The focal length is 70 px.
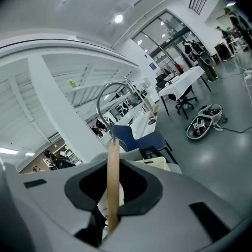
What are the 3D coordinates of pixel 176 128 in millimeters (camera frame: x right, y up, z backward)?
(1048, -50, -1419)

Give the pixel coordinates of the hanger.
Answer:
(112, 172)

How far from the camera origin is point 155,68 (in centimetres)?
379.7

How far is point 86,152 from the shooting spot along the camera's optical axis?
56.7 cm

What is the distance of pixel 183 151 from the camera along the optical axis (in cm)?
91.0

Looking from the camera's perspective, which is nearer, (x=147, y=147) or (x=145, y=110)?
(x=147, y=147)

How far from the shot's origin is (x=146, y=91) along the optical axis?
14.777 feet

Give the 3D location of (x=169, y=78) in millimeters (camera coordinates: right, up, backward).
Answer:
(1118, 1164, -1556)

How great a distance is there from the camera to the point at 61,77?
124.0 centimetres

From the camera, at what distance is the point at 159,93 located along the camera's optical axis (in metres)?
1.797

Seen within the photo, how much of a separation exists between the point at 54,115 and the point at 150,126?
255.1 centimetres

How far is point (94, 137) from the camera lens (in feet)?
2.204

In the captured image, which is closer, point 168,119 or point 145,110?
point 168,119

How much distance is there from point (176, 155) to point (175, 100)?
146.4cm

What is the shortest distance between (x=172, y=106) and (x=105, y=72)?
2.915 metres

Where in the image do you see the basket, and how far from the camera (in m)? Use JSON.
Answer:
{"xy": [154, 162], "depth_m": 0.448}

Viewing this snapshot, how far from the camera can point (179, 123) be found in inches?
57.10

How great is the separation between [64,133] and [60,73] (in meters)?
1.815

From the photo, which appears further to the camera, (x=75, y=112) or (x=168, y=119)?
(x=168, y=119)
